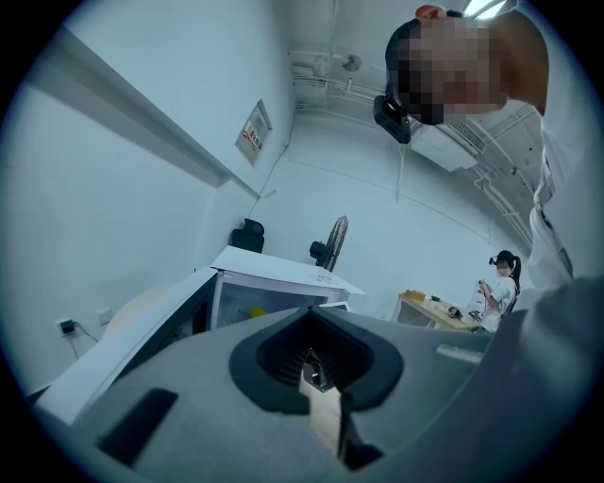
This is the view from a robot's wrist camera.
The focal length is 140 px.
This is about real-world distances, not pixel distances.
(1) how far pixel (237, 162) from pixel (191, 257)
Solution: 0.910 meters
(2) please estimate depth for pixel (387, 214)
Solution: 1.795 meters
(3) Tell me the distance from the viewpoint to pixel (195, 218).
Solution: 0.995 meters
